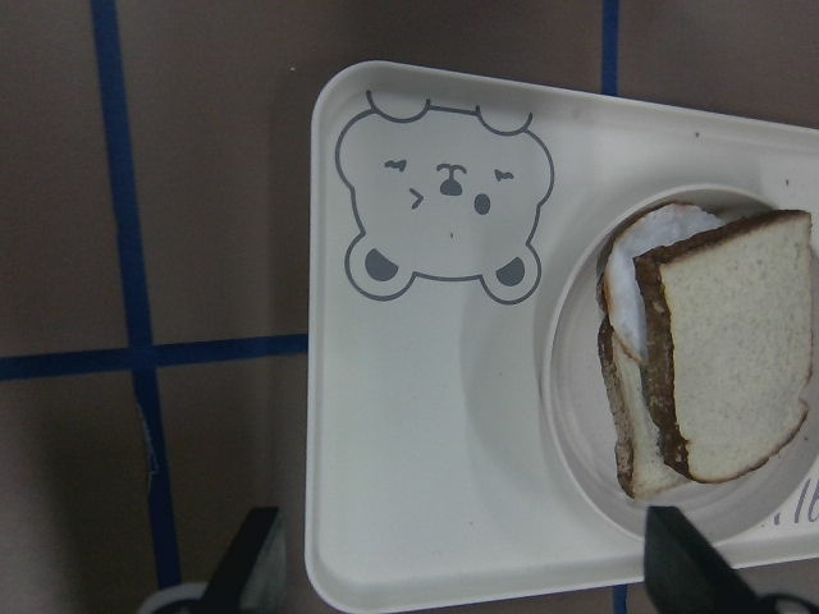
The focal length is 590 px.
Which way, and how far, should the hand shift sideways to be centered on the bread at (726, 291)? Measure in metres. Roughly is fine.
0.14m to the right
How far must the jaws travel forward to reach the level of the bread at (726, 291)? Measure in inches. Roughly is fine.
5in
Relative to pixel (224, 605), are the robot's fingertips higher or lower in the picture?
higher
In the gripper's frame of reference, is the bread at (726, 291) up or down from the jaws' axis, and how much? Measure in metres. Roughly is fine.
0.05m up
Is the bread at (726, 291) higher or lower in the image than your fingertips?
higher
